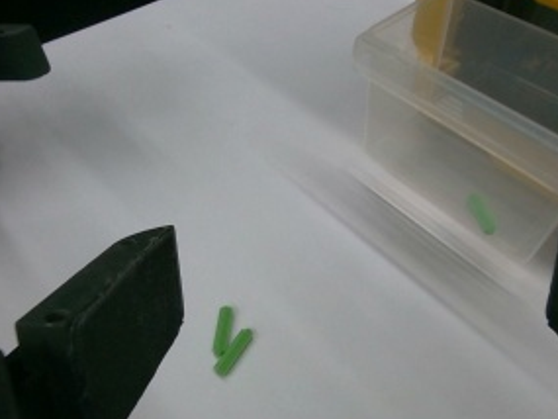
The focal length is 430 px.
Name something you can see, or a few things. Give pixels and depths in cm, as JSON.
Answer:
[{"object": "drawer", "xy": [511, 130], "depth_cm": 15.0}]

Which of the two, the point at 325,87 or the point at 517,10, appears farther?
the point at 325,87

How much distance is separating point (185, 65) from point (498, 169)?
284mm

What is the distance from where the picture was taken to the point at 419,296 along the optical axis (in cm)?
22.2

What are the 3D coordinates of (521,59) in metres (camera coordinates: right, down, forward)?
(0.125, -0.077, 0.206)

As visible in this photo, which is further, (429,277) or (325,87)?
(325,87)

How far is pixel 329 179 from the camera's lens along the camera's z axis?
0.280 meters

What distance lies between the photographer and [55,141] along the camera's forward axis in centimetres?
32.9

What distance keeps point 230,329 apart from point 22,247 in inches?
5.60

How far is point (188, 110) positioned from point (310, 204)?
0.436 feet

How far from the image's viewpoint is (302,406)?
0.197 m

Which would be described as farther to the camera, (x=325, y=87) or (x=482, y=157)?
(x=325, y=87)

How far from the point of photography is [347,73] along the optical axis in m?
0.349

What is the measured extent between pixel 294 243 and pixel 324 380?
0.266 feet

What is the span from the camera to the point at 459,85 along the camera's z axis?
0.539 ft

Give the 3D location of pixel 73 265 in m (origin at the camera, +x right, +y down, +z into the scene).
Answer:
(-0.118, 0.033, 0.261)

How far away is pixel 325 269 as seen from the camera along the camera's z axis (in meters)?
0.239

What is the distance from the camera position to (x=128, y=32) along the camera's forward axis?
412mm
